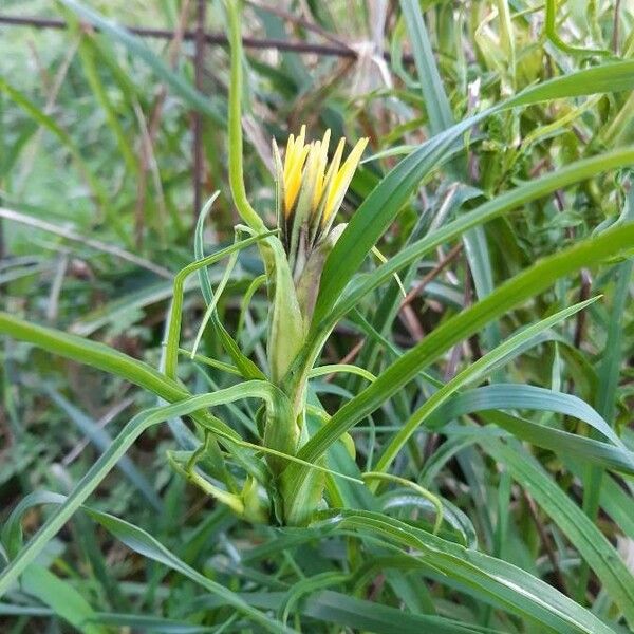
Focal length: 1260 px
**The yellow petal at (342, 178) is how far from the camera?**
0.274 m

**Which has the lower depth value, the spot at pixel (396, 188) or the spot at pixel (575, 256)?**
the spot at pixel (575, 256)

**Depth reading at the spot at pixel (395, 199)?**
0.272 m

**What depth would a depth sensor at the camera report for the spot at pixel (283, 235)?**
0.279 m

